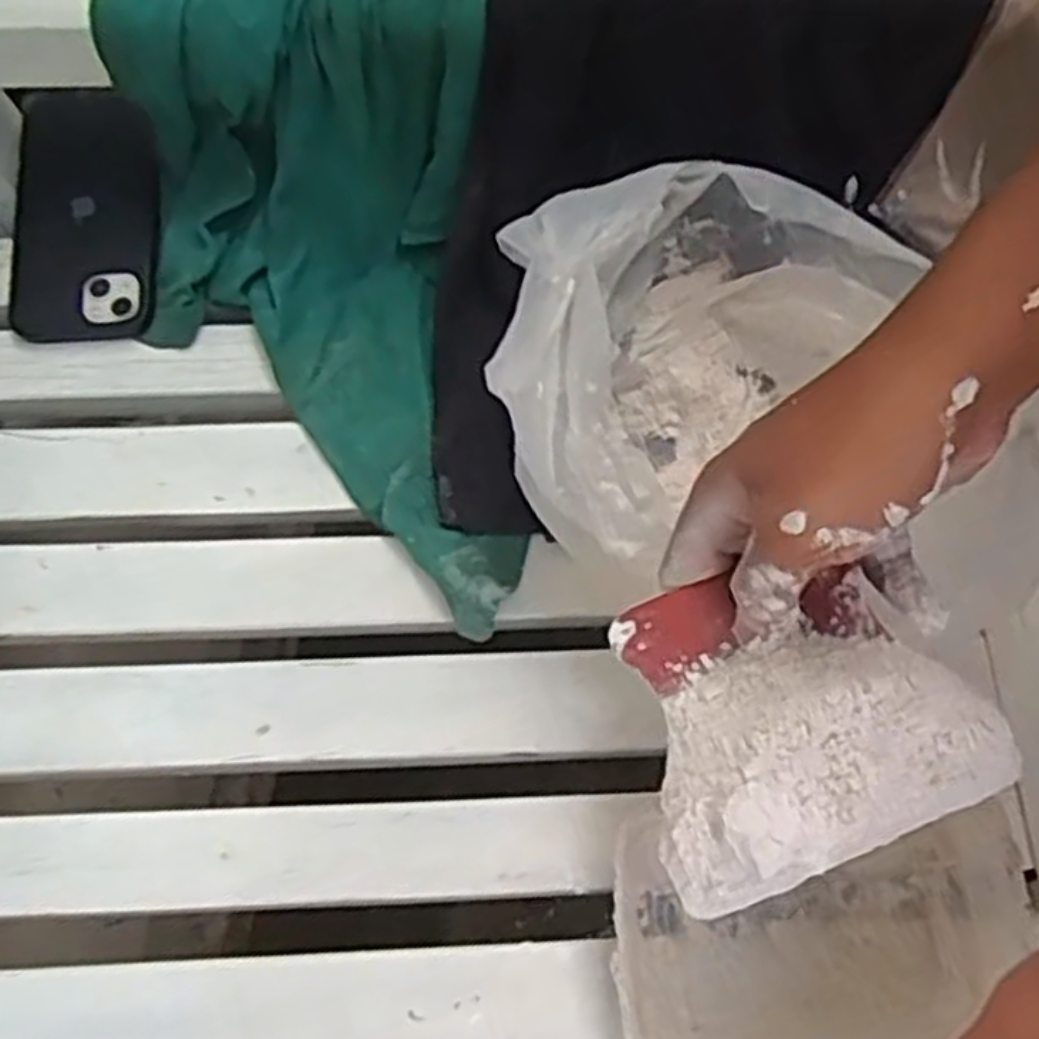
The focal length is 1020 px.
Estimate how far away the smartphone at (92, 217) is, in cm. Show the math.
Edges: (94, 89), (80, 342)
Real span across the view ~ 14.2 cm
Span in pixels = sqrt((94 - 80)**2 + (342 - 89)**2) = 253 px
Depth = focal length * real span / span in pixels = 1020 * 14.2 / 253 = 57.2 cm
